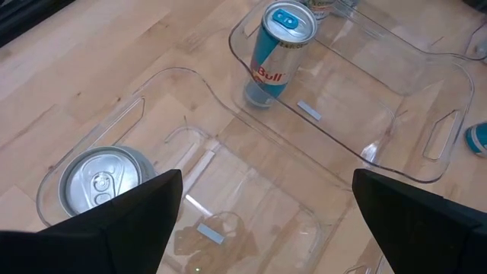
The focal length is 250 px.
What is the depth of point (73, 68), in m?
0.33
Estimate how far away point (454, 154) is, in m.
0.37
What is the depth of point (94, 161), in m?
0.18
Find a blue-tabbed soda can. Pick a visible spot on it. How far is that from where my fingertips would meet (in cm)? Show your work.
Where the fingertips would meet: pixel (268, 182), depth ≈ 11.0 cm
Blue-tabbed soda can: pixel (288, 27), depth ≈ 22.7 cm
Ahead = object depth - fingertip depth = 22.7 - 11.0 = 11.7 cm
Right of the fingertips ≈ 2.9 cm
Down from the fingertips ≈ -12.3 cm
Total distance = √(ahead² + right² + down²) = √(11.7² + 2.9² + (-12.3)²) = 17.2 cm
